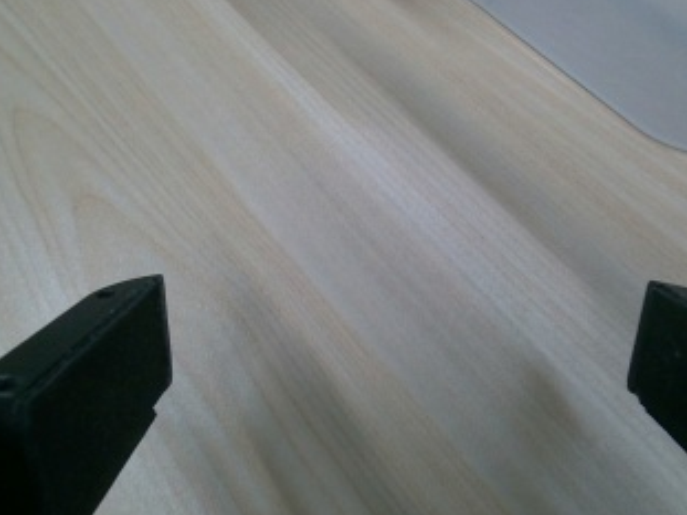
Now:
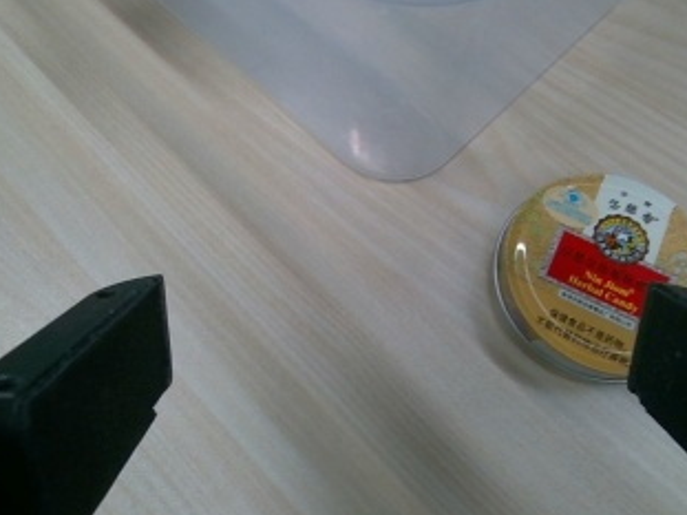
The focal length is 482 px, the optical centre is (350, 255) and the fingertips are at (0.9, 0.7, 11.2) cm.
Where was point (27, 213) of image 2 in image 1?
[201, 161]
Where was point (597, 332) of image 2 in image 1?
out of view
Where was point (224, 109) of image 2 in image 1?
[459, 49]
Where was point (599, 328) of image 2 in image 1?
out of view
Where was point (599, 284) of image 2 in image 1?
out of view
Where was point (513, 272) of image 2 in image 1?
out of view
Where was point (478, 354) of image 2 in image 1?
out of view
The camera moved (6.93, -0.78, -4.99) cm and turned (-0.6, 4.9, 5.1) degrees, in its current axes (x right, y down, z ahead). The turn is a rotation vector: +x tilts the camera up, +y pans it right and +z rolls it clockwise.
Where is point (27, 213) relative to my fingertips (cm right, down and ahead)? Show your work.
Match in image 1: (201, 161)
Lens distortion: small
Without the rotation = (201, 161) rotated by (0.6, -4.9, -5.1) degrees = (146, 169)
Shift in x = 146 − 27 = 119 px
Pixels from centre = 146 − 350 = -204 px
Depth = (focal length × move right − pixels from centre × move ahead) ÷ shift = (482 × 6.93 − (-204) × (-4.99)) ÷ 119 = (3340.26 − 1017.96) ÷ 119 = 2322.3 ÷ 119 = 19.5 cm
Right of the camera = (x − centre x) × depth ÷ focal length = (27 − 350) × 19.5 ÷ 482 = -13.1 cm
Down from the camera = (y − centre y) × depth ÷ focal length = (213 − 255) × 19.5 ÷ 482 = -1.7 cm
Offset = (right, down, depth) − fingertips = (-13.1, -1.7, 19.5) − (0.9, 0.7, 11.2) = (-14.0, -2.4, 8.3) cm
Would the fingertips close on that exact spot? no
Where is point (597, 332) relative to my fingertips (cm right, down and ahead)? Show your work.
Match in image 1: out of view, so can't triangulate
Depth ≈ 14.8 cm
Right of the camera = (x − centre x) × depth ÷ focal length = (597 − 350) × 14.8 ÷ 482 = 7.6 cm
Down from the camera = (y − centre y) × depth ÷ focal length = (332 − 255) × 14.8 ÷ 482 = 2.4 cm
Offset = (right, down, depth) − fingertips = (7.6, 2.4, 14.8) − (0.9, 0.7, 11.2) = (6.7, 1.7, 3.6) cm
Would the fingertips close on that exact spot? no
